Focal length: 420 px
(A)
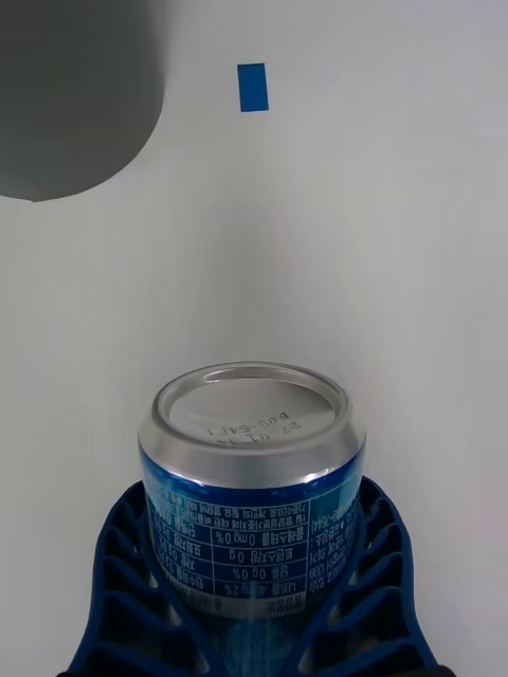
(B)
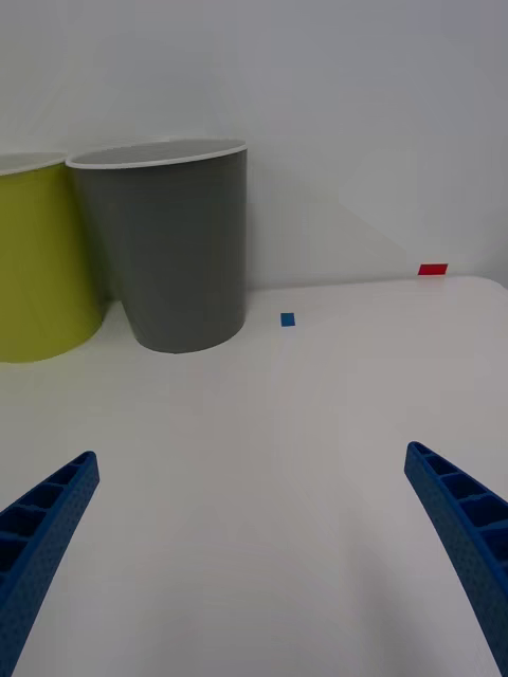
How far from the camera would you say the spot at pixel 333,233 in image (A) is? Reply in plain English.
Its depth is about 26.2cm.

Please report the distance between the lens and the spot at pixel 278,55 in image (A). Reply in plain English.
28.9cm from the camera.

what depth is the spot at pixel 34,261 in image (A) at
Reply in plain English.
Close to 26.0cm.

